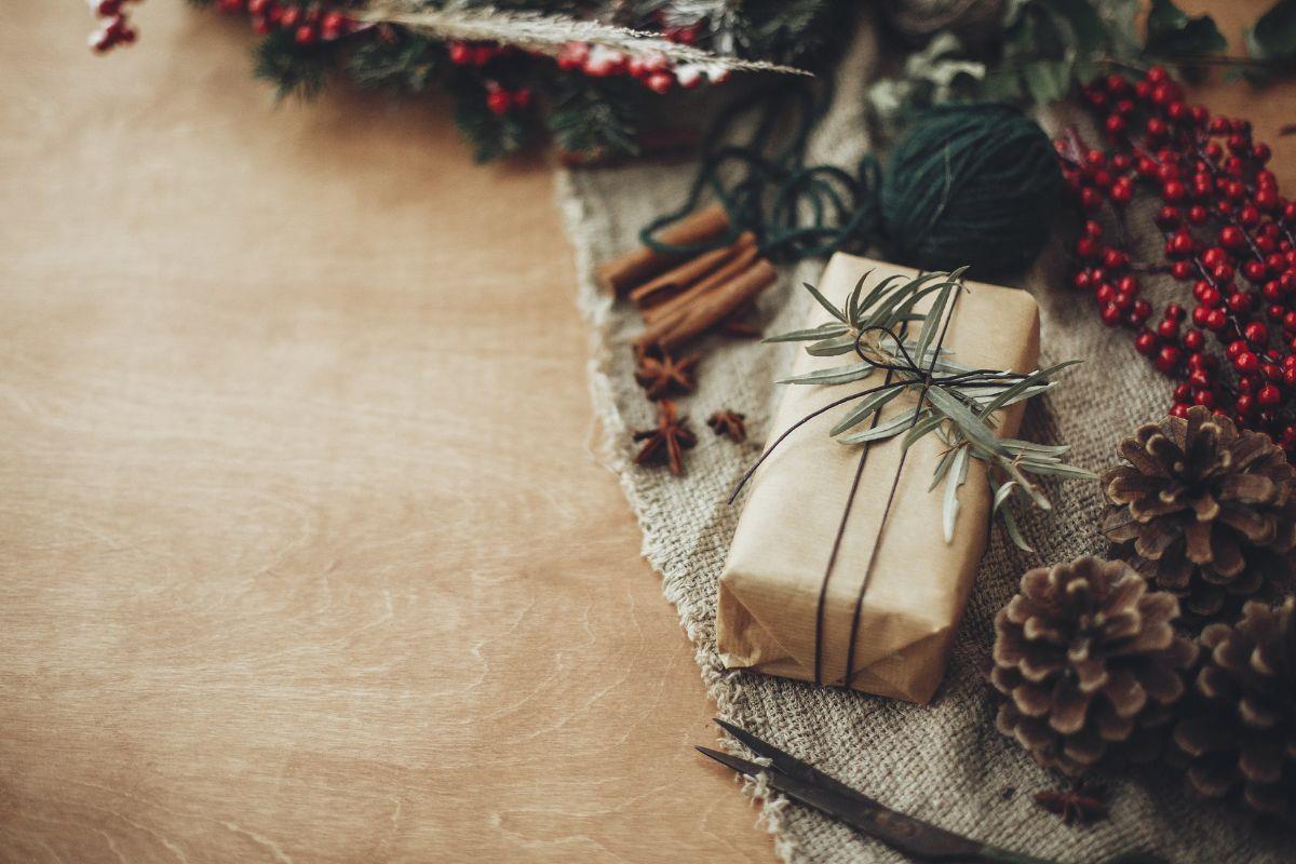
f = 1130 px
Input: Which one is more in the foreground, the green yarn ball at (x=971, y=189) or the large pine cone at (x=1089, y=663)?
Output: large pine cone
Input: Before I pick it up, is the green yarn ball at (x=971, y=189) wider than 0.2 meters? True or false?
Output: false
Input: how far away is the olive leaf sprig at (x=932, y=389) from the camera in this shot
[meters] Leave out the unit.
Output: 0.388
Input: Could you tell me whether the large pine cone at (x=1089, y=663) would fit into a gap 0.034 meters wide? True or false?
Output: false
